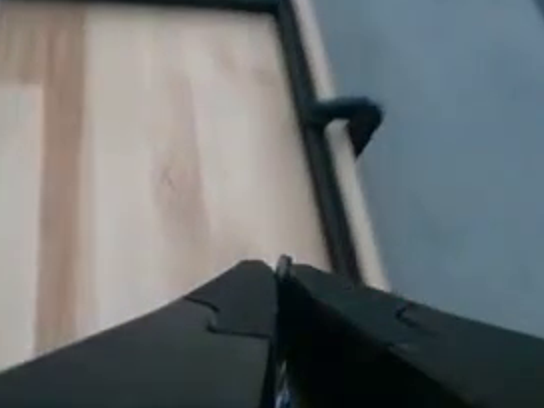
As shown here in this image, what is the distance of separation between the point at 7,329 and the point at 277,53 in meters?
0.36

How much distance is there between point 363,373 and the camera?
72 millimetres

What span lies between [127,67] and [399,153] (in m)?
1.33

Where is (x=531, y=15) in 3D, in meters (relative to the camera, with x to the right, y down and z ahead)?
(0.897, -0.661, 2.318)

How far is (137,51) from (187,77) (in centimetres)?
5.3

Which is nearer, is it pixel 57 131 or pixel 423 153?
pixel 57 131

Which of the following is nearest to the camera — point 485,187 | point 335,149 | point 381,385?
point 381,385

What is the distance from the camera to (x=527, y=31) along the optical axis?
2.26 metres

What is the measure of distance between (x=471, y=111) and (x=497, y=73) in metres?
0.22

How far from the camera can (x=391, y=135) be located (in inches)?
72.71

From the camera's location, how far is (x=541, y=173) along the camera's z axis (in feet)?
6.33

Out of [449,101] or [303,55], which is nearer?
[303,55]

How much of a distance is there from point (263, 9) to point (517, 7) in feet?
6.34

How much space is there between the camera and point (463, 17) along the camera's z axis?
87.11 inches

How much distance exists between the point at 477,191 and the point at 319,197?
53.83 inches

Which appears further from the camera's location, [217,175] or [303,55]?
[303,55]

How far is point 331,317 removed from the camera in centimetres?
7.9

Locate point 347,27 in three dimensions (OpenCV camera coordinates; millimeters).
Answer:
(229, -551, 2027)

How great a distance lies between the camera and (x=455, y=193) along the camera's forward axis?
1.80 metres

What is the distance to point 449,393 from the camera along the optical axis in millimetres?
56

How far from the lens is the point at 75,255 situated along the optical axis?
47.7cm

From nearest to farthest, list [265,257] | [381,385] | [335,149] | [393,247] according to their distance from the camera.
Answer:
[381,385]
[265,257]
[335,149]
[393,247]

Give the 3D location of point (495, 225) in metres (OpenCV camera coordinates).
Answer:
(0.587, 0.054, 1.783)
